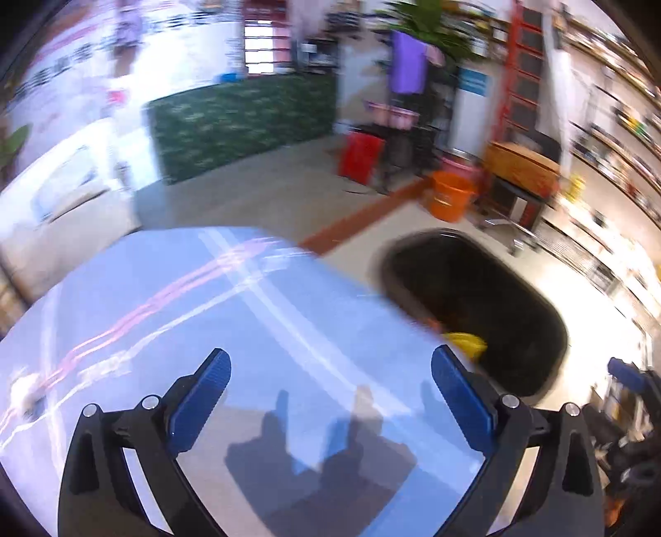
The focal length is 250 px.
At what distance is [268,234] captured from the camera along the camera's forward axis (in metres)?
0.297

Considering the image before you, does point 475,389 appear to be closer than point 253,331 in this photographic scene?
Yes

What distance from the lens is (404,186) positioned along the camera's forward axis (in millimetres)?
1589

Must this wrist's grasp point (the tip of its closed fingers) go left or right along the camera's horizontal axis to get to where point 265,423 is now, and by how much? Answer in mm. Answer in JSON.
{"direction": "left", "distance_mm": 47}

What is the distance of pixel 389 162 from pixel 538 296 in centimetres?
129.4

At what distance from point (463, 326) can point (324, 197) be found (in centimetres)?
117.6

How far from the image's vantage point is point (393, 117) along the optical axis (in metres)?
1.212

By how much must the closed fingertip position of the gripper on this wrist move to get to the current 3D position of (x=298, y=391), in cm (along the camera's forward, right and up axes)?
(3.9, -2.5, -4.7)

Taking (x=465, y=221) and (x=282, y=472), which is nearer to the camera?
(x=282, y=472)

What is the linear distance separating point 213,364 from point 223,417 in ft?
0.332

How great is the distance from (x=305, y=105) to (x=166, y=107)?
4.444ft

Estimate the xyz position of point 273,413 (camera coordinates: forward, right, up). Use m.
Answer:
(0.157, -0.042, -0.095)

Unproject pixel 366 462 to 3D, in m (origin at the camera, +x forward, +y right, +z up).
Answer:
(0.132, 0.022, -0.119)

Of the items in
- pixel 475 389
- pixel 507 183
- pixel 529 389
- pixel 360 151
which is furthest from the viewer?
pixel 360 151

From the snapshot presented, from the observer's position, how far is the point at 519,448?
4.1cm

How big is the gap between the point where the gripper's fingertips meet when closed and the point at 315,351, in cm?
6.9

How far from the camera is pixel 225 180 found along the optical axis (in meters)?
1.666

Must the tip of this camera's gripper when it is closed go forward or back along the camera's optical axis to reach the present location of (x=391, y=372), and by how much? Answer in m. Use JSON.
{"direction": "forward", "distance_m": 0.046}

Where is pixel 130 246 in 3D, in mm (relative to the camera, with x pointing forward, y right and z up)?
(291, -306, 48)

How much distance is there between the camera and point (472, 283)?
0.418 meters

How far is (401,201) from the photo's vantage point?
1.610 m

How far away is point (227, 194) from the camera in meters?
1.500

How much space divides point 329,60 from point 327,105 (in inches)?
22.99

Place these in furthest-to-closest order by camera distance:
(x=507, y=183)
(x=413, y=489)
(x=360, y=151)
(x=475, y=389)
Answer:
(x=360, y=151), (x=507, y=183), (x=413, y=489), (x=475, y=389)

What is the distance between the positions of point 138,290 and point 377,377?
27.3cm

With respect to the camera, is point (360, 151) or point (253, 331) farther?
point (360, 151)

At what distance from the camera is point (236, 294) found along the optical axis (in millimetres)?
235
